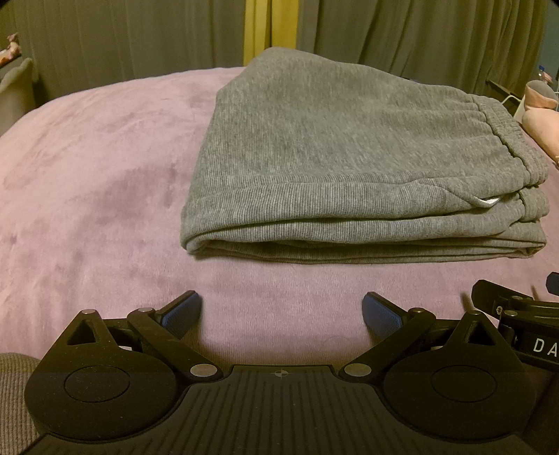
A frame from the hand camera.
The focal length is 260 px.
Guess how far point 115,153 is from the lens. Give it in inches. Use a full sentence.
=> Point 115,153 is at a depth of 9.6in.
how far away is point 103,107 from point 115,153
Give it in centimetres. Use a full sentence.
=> distance from point 115,153 to point 103,107 is roughly 18.9cm
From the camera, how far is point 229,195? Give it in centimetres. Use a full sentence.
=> From where the picture was taken, point 229,195 is about 15.4cm away.
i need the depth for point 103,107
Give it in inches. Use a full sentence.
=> Relative to the camera, point 103,107 sits at a depth of 13.0in.
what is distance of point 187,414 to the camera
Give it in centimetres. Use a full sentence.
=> Point 187,414 appears at a camera distance of 4.5cm.
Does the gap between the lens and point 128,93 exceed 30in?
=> No
